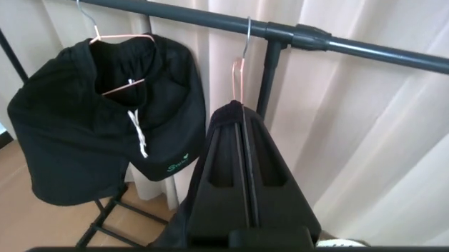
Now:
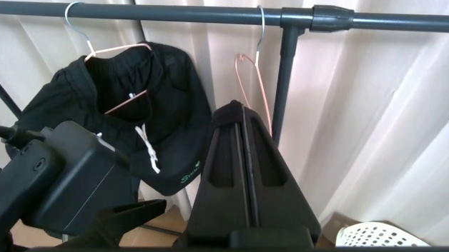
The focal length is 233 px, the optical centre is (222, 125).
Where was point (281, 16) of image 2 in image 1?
[266, 29]
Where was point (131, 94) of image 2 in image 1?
[130, 80]
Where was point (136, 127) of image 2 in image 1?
[128, 111]
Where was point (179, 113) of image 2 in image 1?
[174, 105]
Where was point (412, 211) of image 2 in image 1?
[387, 236]
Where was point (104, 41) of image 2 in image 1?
[115, 27]
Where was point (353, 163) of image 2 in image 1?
[334, 180]
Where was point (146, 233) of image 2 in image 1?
[131, 214]
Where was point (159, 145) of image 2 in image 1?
[151, 132]
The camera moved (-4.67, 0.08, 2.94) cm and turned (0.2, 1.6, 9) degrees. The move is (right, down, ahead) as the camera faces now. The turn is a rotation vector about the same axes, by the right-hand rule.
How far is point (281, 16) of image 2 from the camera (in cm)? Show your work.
In image 1: (266, 29)
Lens distortion: small
Without the rotation = (266, 29) rotated by (-0.2, -1.6, -9) degrees = (244, 25)
Disparity in x = 244 − 281 = -37 px
Pixels from centre = 244 − 222 = 22 px
Depth = (focal length × move right − pixels from centre × move ahead) / disparity = (233 × (-4.67) − 22 × 2.94) / (-37) = (-1088.11 − 64.68) / (-37) = -1152.79 / (-37) = 31.2 cm
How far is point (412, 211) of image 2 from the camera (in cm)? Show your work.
In image 1: (387, 236)
Lens distortion: small
Without the rotation = (387, 236) rotated by (-0.2, -1.6, -9) degrees = (393, 209)
Disparity in x = 393 − 412 = -19 px
Pixels from centre = 393 − 222 = 171 px
Depth = (focal length × move right − pixels from centre × move ahead) / disparity = (233 × (-4.67) − 171 × 2.94) / (-19) = (-1088.11 − 502.74) / (-19) = -1590.85 / (-19) = 83.7 cm
